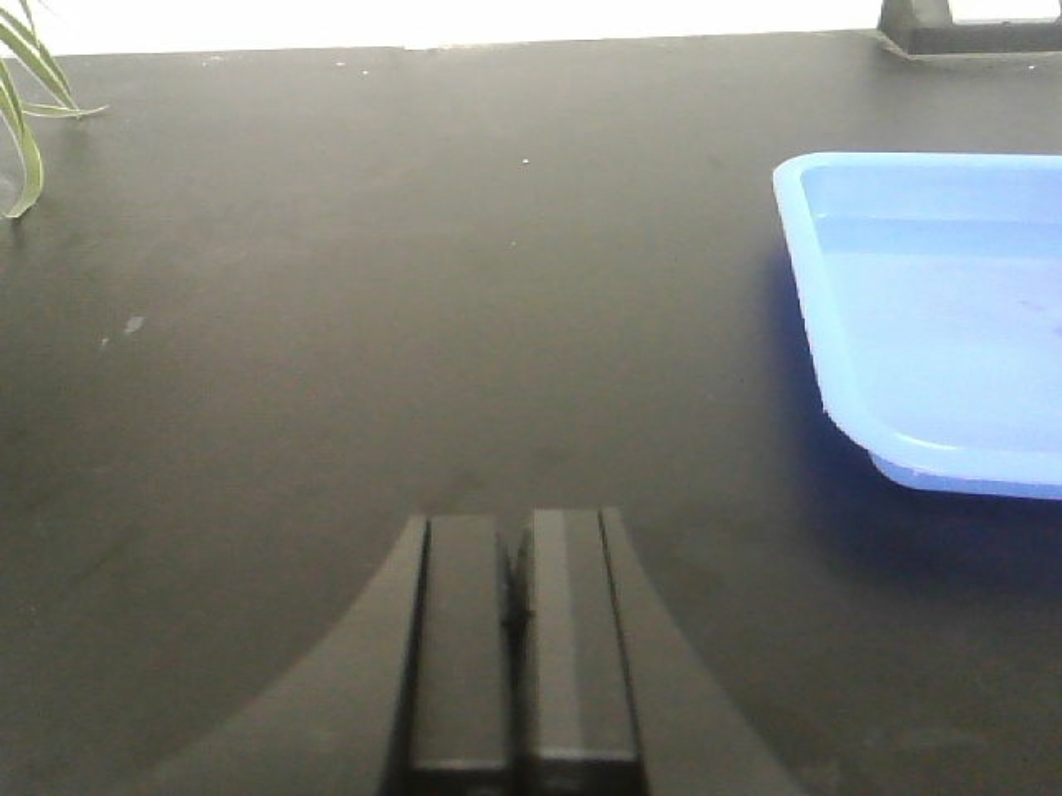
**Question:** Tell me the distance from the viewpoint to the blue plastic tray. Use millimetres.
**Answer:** 399

